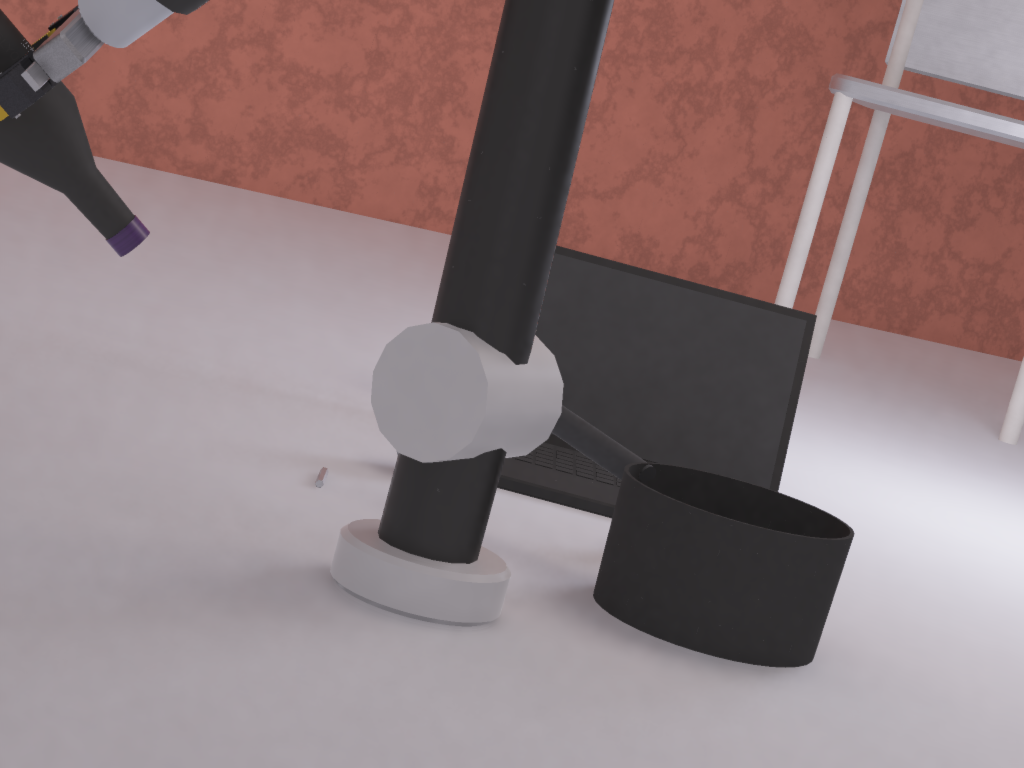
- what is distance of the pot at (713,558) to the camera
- roughly 1.4 m
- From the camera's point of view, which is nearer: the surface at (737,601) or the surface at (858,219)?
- the surface at (737,601)
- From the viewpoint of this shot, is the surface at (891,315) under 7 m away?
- yes
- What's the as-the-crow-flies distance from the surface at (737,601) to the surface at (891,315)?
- roughly 3.2 m
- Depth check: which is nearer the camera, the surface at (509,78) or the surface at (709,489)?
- the surface at (509,78)
